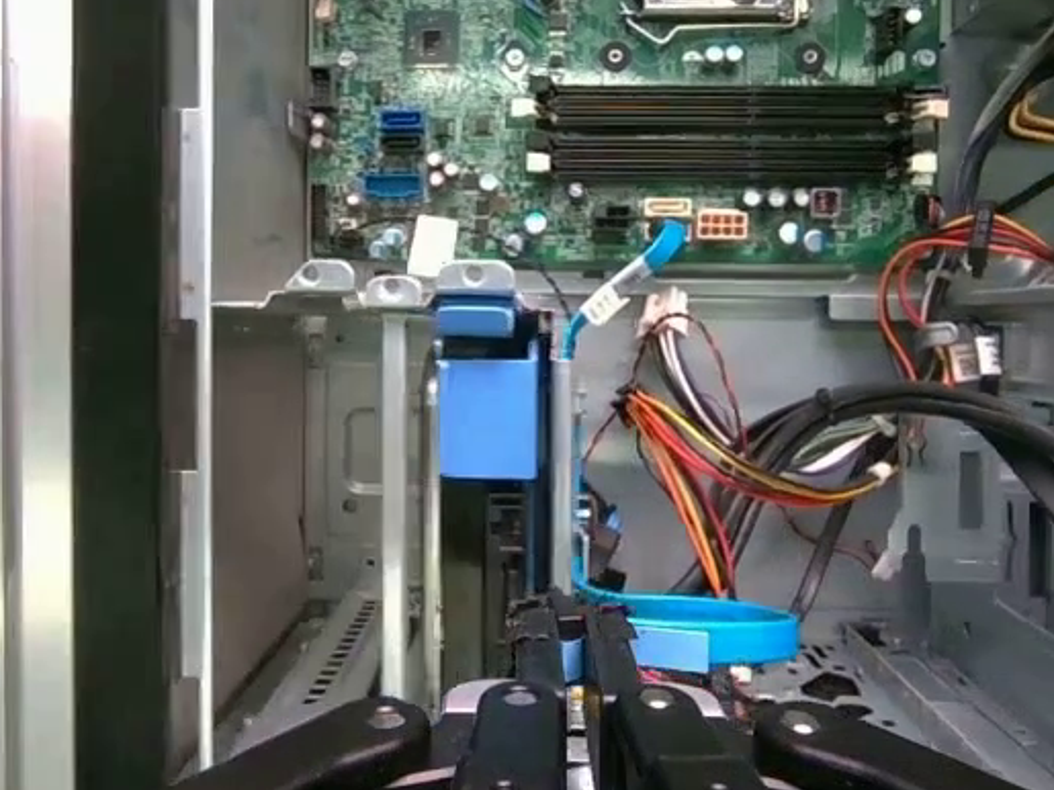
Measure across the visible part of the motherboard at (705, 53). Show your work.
Actual size ~ 24.2 cm
Edge pixels: (312, 53), (938, 53)
Apparent size = 938 - 312 = 626 px
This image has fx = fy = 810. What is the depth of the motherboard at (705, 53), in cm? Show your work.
Distance from the camera = focal length * actual size / apparent size = 810 * 24.2 / 626 = 31.3 cm
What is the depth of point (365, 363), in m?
0.338
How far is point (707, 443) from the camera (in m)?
0.266
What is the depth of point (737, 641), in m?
0.169
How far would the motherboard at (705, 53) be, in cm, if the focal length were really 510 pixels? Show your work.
Distance from the camera = focal length * actual size / apparent size = 510 * 24.2 / 626 = 19.7 cm
